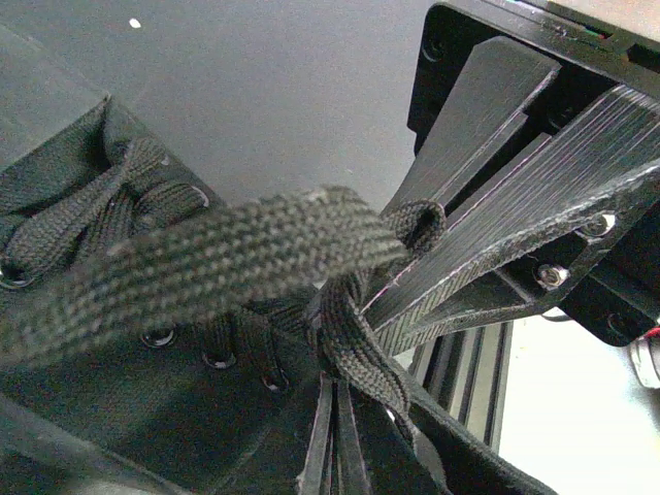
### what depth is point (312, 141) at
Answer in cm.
24.2 cm

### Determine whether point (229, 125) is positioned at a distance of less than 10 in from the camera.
yes

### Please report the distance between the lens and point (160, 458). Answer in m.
0.099 m

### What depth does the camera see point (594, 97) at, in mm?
88 mm

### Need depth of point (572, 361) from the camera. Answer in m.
0.436 m

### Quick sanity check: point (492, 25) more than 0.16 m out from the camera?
no

